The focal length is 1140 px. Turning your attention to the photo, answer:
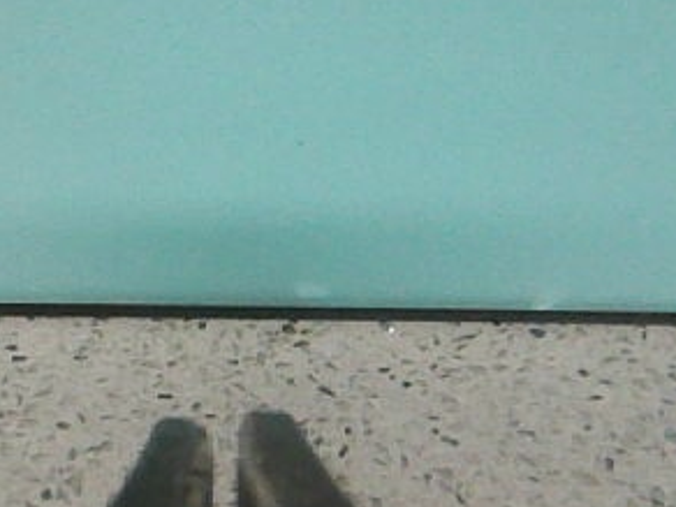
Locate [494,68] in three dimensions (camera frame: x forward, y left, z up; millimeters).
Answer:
(177, -24, 28)

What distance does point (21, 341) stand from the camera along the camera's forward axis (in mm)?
199

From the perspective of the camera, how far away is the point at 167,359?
0.654 feet

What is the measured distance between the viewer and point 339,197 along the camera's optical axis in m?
0.191

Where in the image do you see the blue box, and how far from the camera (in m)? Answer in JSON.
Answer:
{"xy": [246, 19], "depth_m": 0.167}

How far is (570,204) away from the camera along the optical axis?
7.75 inches

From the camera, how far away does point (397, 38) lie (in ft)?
0.562

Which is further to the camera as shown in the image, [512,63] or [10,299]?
[10,299]

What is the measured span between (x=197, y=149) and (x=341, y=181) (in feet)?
0.081

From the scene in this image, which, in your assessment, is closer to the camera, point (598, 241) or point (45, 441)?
point (45, 441)

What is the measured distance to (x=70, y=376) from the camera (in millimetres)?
193

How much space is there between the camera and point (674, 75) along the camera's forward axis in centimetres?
18.1

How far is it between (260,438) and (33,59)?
0.086 meters

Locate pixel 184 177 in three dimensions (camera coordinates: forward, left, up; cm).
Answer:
(18.5, 2.5, 1.2)

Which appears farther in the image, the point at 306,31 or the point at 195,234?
the point at 195,234

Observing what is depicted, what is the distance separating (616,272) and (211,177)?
7.5cm

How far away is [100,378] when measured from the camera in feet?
0.636

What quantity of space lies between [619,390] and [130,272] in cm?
8.7
